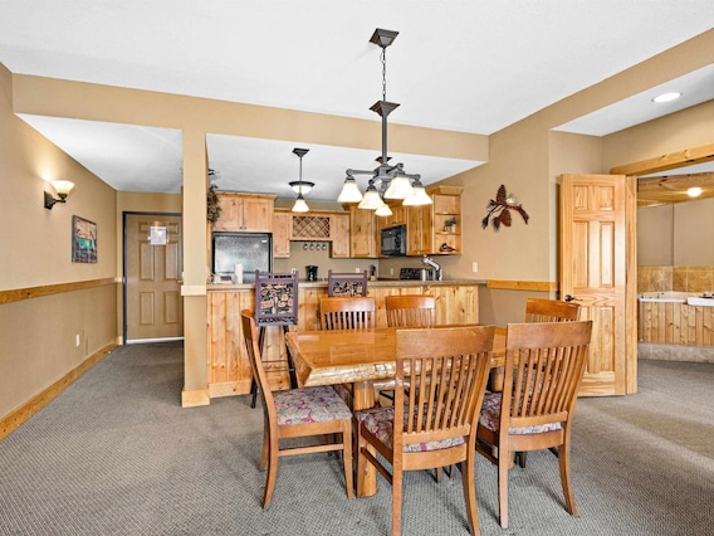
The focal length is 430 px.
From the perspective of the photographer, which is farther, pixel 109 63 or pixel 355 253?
pixel 355 253

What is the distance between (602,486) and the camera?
2239mm

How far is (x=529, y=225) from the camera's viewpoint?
415 centimetres

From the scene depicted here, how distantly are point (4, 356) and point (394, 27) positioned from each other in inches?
134

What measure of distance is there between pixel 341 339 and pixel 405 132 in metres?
2.58

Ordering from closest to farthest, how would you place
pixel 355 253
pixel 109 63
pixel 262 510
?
pixel 262 510 → pixel 109 63 → pixel 355 253

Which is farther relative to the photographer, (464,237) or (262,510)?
(464,237)

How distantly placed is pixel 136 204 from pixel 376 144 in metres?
4.01

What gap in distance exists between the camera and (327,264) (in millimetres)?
7305

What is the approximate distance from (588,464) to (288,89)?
11.0 feet

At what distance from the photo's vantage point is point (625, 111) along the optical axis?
3.45 metres

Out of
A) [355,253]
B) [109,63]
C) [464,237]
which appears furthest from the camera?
[355,253]

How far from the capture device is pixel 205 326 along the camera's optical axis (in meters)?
3.63

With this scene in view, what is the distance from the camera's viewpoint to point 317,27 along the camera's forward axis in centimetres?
256

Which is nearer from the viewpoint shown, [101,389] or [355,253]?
[101,389]

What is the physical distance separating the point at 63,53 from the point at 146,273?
402 cm

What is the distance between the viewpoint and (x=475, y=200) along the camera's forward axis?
495cm

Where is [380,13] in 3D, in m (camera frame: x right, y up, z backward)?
(0.13, 1.44, -2.42)

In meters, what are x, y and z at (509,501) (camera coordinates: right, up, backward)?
(0.75, -1.15, -2.11)

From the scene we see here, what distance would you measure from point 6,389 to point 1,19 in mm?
2390

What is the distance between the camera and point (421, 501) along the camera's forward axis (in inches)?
82.4

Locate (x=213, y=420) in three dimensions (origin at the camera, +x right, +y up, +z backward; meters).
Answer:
(-1.08, -1.15, -3.22)

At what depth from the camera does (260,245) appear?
633 centimetres
